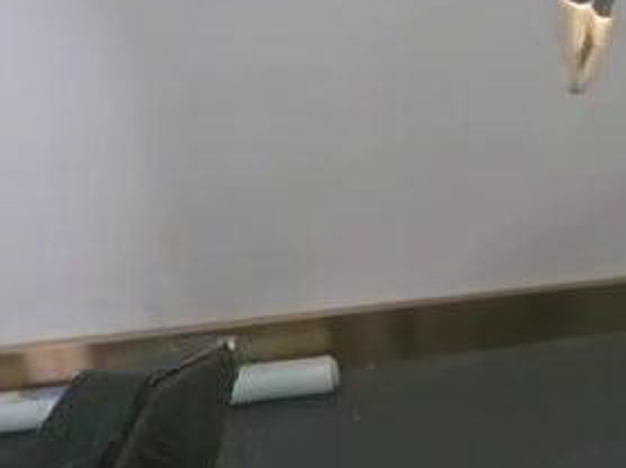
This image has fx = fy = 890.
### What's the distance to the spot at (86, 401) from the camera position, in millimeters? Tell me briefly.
Relative to the camera, the spot at (86, 401) sits at a depth of 80 mm.

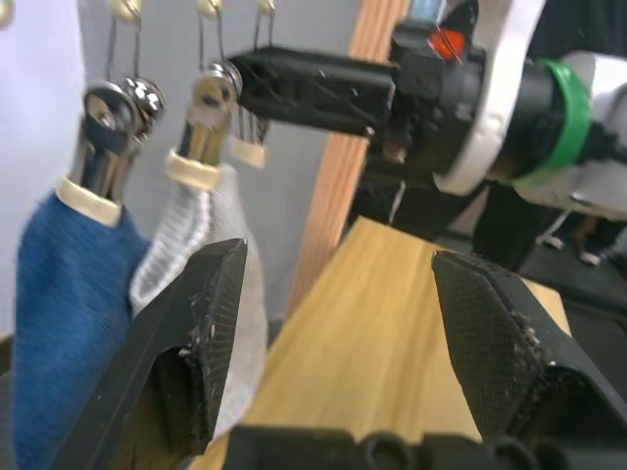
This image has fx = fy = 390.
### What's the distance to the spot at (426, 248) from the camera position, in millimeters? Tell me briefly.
Relative to the camera, the spot at (426, 248) sits at a depth of 517 mm.

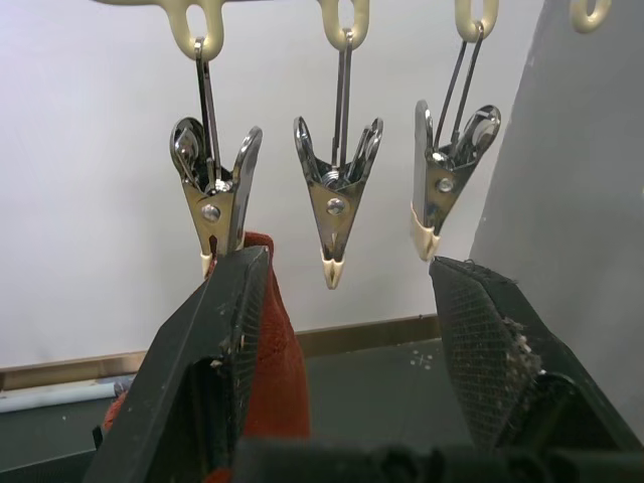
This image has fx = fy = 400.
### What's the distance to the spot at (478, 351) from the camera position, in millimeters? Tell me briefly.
Relative to the camera, the spot at (478, 351) sits at a depth of 75 mm.

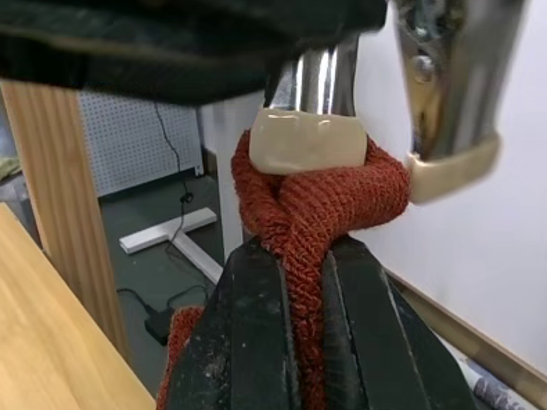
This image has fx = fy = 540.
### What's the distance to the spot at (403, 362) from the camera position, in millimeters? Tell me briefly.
Relative to the camera, the spot at (403, 362) sits at a depth of 66 mm.

